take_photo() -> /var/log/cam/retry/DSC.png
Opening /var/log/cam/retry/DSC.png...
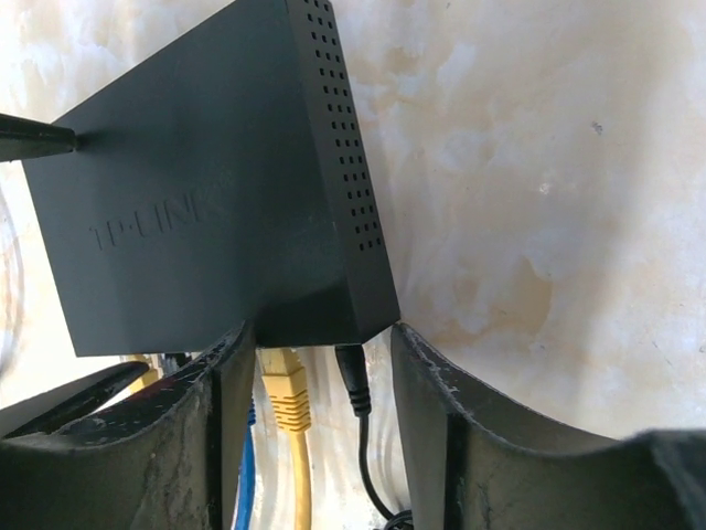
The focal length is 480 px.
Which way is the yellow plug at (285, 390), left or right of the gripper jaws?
left
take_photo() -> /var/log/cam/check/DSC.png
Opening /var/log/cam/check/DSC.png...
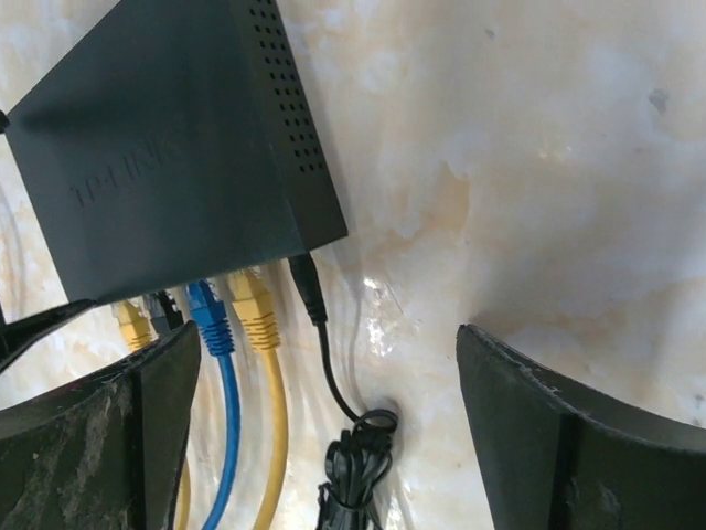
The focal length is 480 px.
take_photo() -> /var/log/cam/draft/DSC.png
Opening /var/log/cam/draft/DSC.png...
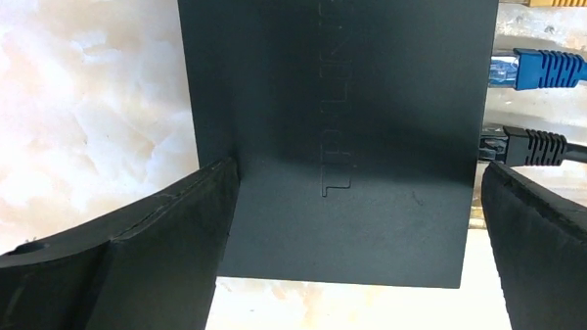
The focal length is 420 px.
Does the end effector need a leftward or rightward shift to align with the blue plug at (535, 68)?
right
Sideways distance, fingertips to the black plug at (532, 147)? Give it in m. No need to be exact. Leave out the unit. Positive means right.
0.06
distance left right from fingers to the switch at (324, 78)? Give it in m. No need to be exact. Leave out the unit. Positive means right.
-0.01
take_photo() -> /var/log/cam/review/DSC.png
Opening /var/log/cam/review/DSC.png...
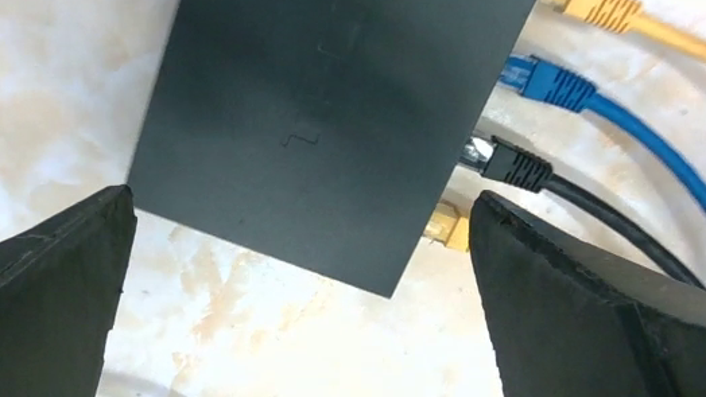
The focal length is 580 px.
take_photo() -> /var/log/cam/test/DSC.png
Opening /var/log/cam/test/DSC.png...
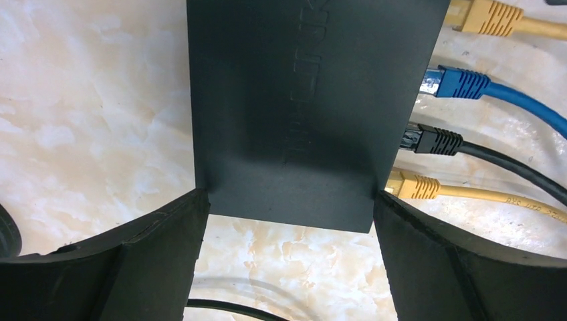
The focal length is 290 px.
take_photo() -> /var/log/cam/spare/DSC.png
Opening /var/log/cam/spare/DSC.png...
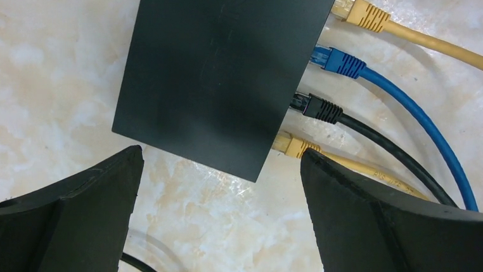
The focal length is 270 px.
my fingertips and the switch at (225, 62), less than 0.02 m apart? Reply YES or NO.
NO
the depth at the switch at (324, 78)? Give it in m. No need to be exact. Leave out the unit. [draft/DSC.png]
0.14
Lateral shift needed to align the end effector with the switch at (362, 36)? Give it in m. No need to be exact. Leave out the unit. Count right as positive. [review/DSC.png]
0.02
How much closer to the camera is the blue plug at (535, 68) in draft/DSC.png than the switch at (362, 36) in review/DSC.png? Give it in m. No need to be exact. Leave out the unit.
0.03
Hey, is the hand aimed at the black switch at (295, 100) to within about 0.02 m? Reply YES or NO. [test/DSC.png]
NO
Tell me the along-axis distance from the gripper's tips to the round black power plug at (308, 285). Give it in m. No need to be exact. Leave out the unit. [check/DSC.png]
0.02
